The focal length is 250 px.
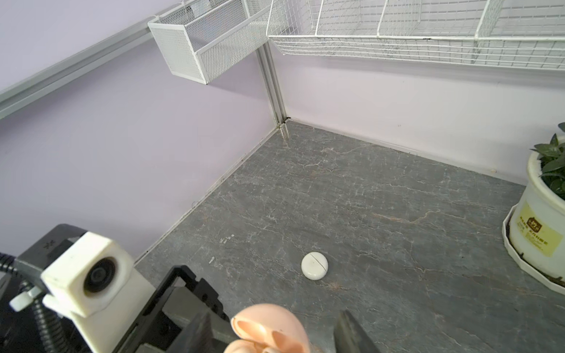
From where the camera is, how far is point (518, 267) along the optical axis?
1.310ft

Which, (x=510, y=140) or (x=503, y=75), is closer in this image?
(x=503, y=75)

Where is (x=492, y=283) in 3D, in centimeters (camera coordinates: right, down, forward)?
(32.4, 15.6, 39.2)

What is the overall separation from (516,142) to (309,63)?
1.583ft

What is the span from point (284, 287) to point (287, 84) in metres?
0.579

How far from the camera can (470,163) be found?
0.563 metres

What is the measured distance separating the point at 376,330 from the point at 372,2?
55.3 cm

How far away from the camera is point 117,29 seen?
18.92 inches

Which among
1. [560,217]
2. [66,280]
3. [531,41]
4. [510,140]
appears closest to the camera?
[66,280]

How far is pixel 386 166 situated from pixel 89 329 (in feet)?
1.964

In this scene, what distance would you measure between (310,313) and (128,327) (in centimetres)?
31.9

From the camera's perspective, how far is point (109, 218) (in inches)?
21.83

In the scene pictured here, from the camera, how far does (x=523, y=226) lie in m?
0.384

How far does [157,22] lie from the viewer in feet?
1.660

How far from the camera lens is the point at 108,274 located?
5.48 inches

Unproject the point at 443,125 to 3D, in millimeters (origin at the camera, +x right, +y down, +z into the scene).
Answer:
(350, -103, 559)

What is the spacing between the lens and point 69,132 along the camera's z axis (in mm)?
466

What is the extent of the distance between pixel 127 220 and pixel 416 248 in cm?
63.6

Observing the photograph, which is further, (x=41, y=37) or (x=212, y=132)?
(x=212, y=132)

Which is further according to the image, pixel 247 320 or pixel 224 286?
pixel 224 286

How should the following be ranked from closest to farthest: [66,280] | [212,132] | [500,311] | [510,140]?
1. [66,280]
2. [500,311]
3. [510,140]
4. [212,132]

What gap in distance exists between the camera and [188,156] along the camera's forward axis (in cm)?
66.7

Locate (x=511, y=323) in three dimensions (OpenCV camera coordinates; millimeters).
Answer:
(321, 194, 355)
